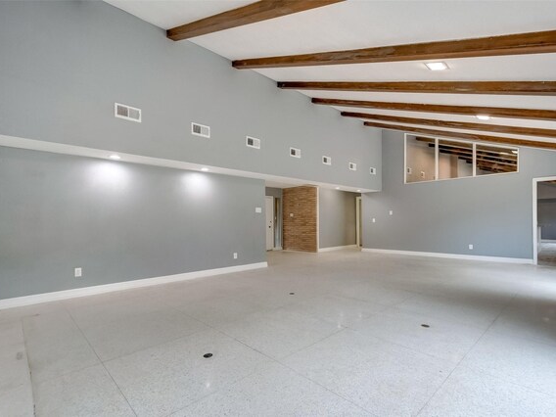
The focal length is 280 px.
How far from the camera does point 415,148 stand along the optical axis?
10.4m

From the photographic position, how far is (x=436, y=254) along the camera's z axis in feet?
30.7

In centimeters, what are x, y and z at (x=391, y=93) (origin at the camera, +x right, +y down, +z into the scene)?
(237, -241, 596)

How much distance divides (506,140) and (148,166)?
8997 millimetres

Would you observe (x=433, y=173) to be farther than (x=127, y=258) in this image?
Yes

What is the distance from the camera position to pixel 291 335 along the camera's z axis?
123 inches

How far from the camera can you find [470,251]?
8687mm

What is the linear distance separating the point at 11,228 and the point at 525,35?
697 centimetres

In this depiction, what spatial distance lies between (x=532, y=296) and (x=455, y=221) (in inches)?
182

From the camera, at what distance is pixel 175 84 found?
17.0 ft

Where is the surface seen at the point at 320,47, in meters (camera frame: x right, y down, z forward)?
(0.69, -2.60, 4.57)

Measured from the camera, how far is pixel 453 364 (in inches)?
99.7

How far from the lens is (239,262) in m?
7.04

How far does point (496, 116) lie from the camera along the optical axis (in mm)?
5400

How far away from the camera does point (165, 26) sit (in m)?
4.93

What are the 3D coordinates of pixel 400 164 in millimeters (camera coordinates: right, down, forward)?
(4465, -1582, 10329)

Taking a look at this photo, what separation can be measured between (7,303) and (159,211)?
2.58 meters

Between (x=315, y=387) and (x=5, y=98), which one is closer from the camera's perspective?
(x=315, y=387)

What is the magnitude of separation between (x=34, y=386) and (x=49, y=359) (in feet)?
1.56

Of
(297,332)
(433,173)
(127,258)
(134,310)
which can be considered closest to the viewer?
(297,332)

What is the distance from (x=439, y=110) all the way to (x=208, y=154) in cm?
488

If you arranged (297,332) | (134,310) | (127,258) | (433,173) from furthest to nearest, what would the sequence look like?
(433,173)
(127,258)
(134,310)
(297,332)

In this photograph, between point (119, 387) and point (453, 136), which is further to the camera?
point (453, 136)
